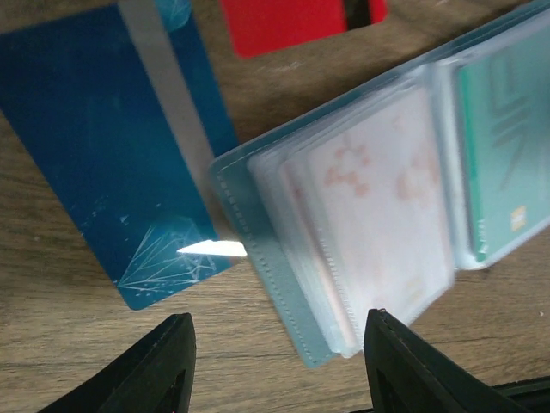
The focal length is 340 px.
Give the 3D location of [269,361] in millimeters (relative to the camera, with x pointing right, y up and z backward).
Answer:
(-4, -66, -145)

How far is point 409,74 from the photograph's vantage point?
0.376 ft

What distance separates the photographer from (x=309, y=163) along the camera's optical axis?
0.331 ft

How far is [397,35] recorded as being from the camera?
0.115m

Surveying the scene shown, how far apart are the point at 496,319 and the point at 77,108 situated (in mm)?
234

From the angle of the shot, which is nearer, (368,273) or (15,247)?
(15,247)

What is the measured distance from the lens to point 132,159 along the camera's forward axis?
0.098 metres

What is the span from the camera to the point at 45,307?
0.104 metres

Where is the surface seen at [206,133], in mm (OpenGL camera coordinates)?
(-22, 23, -103)

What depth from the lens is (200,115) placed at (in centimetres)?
10.1

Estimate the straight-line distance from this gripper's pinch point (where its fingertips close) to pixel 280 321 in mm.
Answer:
46

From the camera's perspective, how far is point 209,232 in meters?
0.114

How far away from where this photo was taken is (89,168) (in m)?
0.095

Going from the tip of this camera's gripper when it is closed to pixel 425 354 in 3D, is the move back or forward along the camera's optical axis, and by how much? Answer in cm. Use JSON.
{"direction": "back", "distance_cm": 2.8}

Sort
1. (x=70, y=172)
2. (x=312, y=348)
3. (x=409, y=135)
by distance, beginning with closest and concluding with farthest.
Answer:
(x=70, y=172), (x=409, y=135), (x=312, y=348)

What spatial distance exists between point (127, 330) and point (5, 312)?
0.116ft

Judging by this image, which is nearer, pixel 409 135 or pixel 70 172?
pixel 70 172

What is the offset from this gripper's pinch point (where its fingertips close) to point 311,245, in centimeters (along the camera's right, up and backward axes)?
(1.0, 2.3, -1.8)

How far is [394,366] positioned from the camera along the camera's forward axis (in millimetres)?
76

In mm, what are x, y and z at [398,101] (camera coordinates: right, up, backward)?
(40, 36, -111)

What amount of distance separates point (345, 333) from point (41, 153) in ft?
0.391

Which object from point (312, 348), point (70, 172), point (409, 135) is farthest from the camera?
point (312, 348)

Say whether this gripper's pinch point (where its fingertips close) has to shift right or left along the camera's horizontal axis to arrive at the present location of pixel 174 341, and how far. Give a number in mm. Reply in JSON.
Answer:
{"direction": "left", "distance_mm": 26}

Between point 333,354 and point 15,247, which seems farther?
point 333,354

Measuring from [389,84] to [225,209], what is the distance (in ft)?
0.227

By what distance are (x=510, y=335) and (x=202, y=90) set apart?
0.773 ft

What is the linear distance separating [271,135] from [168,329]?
6.3 cm
